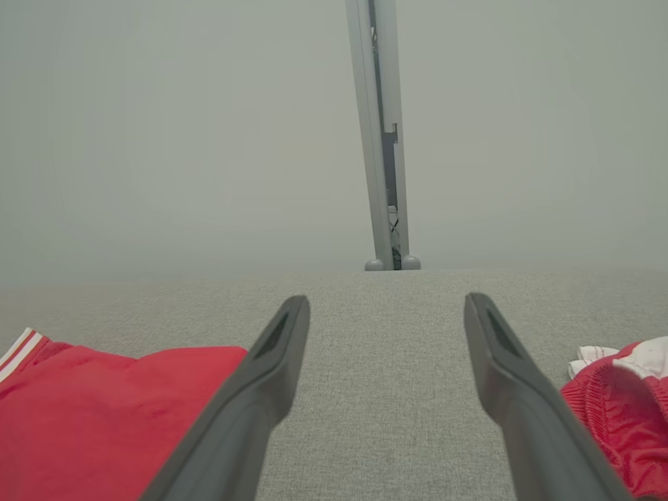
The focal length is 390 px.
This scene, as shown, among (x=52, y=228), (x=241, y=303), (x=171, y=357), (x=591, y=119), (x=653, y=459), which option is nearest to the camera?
(x=653, y=459)

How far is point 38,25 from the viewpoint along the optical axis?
72.5 cm

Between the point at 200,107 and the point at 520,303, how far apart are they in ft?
2.124

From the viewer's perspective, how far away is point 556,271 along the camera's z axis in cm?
43.2

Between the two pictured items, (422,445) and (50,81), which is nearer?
(422,445)

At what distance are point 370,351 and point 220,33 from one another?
61.5 centimetres

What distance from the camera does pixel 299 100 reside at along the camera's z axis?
0.704m

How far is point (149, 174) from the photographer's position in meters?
0.805

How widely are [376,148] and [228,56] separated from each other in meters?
0.297

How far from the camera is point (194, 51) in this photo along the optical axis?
70.4 centimetres

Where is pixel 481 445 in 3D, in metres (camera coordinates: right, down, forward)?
(0.098, 0.131, 0.237)

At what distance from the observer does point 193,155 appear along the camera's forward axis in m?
0.775

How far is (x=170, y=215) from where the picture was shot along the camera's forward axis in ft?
2.726

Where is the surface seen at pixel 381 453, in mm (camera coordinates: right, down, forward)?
(31, 136, 245)

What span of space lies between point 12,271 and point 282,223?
0.662 metres

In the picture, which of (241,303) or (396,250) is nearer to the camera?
(241,303)

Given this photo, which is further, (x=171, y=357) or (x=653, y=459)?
(x=171, y=357)

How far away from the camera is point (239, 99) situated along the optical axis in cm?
72.1

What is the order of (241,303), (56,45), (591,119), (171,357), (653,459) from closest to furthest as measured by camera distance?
1. (653,459)
2. (171,357)
3. (241,303)
4. (591,119)
5. (56,45)

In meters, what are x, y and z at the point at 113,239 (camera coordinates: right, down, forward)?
(-0.469, -0.022, 0.875)

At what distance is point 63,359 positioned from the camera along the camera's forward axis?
0.339 metres

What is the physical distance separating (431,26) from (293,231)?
17.46 inches

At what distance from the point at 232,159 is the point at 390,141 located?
0.990ft
